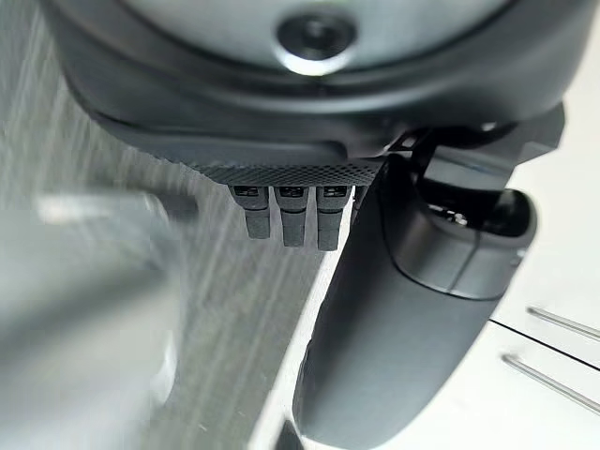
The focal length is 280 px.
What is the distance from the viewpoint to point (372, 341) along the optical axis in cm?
6.1

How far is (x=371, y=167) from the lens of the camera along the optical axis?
0.088 m

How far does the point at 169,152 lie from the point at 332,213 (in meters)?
0.118

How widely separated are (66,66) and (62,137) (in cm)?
55.8

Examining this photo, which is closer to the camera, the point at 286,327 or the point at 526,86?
the point at 526,86

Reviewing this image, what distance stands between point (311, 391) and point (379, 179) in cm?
5.9

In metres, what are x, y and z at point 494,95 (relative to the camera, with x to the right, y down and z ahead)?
(0.029, -0.023, 0.046)

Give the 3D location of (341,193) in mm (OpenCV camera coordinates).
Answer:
(14, -22, 145)

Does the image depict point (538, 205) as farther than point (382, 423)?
Yes

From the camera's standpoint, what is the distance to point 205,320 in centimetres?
64.2

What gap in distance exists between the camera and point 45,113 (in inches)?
17.16

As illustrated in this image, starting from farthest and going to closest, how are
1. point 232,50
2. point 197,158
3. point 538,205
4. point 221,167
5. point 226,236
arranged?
1. point 226,236
2. point 538,205
3. point 221,167
4. point 197,158
5. point 232,50

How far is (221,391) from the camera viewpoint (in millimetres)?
716

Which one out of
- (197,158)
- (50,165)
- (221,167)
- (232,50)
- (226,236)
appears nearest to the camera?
(232,50)

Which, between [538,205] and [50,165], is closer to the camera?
[538,205]

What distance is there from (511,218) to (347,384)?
51mm

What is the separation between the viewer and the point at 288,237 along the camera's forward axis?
200mm

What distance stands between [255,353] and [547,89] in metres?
0.785

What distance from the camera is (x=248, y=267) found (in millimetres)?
658

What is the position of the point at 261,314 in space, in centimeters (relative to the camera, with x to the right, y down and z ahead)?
(-13.2, 19.5, 70.9)

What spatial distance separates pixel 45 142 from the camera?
444 mm

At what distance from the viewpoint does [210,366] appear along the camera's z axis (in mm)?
683

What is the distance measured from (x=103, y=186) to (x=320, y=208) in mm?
484
